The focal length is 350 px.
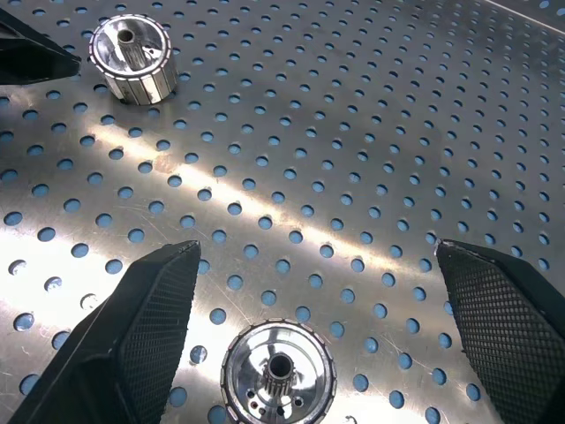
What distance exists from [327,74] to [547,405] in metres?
0.21

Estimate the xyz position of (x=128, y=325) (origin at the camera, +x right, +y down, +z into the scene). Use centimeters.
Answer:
(-2.6, 2.0, 6.2)

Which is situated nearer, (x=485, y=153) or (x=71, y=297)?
(x=71, y=297)

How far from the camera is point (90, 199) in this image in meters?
0.16

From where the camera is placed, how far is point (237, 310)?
0.15m

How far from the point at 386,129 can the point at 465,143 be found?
5.8cm

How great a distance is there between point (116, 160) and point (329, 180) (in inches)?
4.38

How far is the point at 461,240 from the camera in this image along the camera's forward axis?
19.3 cm

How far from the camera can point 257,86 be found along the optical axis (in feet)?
0.71

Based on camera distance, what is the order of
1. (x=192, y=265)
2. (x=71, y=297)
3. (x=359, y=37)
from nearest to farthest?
(x=192, y=265)
(x=71, y=297)
(x=359, y=37)

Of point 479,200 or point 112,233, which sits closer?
point 112,233

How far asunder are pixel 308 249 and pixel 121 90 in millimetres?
128

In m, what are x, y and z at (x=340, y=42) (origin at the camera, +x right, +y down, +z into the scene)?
(0.047, -0.123, 0.253)

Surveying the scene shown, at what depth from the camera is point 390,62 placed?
25.6 cm

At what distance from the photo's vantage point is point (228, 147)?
190mm

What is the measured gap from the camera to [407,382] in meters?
0.15

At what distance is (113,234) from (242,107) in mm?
102

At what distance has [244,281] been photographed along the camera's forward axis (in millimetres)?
157

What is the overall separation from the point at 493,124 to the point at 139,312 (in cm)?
27.0

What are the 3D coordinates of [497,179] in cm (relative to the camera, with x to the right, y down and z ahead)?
(14.2, -2.0, 22.2)

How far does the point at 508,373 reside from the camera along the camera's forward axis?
0.07 metres

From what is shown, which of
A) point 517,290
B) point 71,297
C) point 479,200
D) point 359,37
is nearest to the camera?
point 517,290

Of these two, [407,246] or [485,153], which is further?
[485,153]
